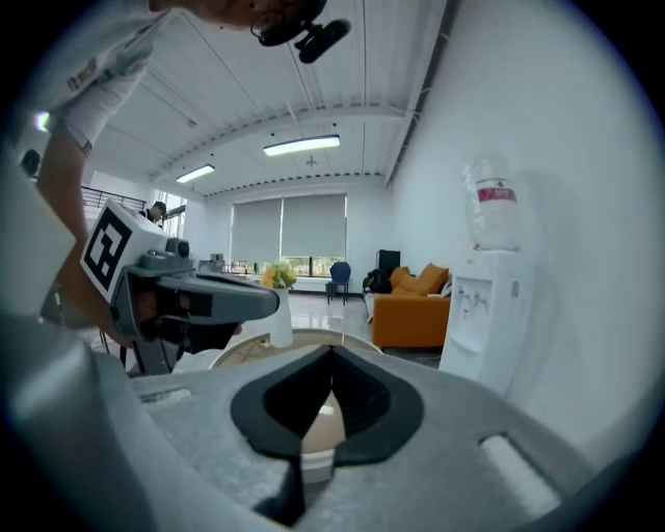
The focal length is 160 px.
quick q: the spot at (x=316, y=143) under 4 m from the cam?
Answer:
yes
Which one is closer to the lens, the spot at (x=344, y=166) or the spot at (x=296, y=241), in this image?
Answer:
spot at (x=344, y=166)
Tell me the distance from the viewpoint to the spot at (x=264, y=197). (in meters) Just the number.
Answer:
4.04
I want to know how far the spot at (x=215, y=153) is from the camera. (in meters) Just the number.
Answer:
2.25
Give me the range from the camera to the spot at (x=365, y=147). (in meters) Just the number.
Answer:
2.51
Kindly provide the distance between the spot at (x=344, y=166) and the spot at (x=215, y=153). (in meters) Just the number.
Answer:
2.76
